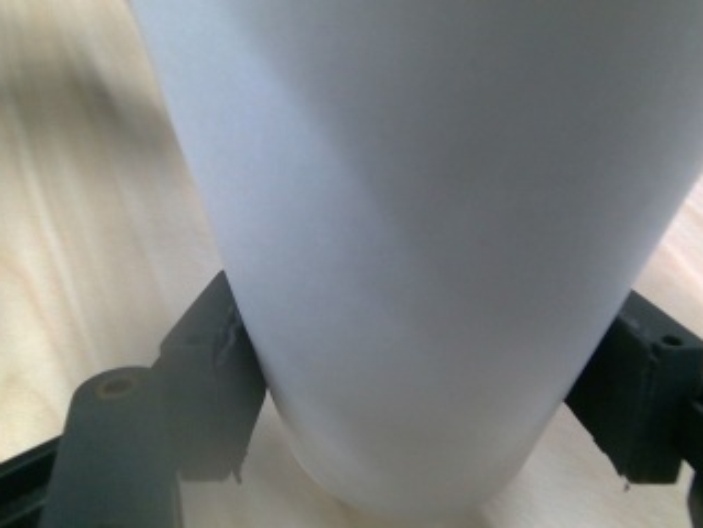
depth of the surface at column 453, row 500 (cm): 9
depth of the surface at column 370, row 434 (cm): 7
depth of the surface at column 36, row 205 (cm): 16
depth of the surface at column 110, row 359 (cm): 13
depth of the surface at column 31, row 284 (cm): 14
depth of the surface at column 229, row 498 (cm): 10
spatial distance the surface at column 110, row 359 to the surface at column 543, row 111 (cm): 12
